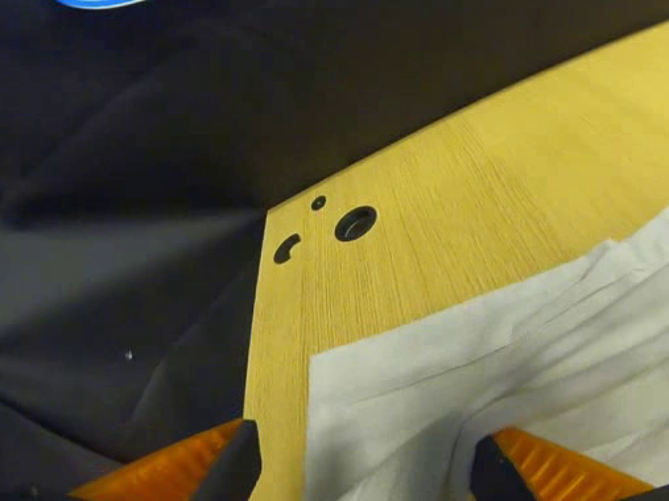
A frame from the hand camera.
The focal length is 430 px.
Is pixel <541, 143> or is pixel <664, 139> the farther one from the camera? Answer: Pixel <541, 143>
Compute the norm of the vector from pixel <541, 143> to pixel <362, 61>. Answer: 21.9 cm
How far does pixel <317, 232> lie from the point of view of this shot? Answer: 49.8 cm
Find the depth of pixel <362, 61>. Answer: 41.2 cm
Pixel <77, 140> closer than pixel <191, 227>? Return a boolean. Answer: True
Can you measure pixel <191, 227> to pixel <317, 232>? Answer: 19.0 cm
depth of pixel <36, 284> Answer: 45.3 cm
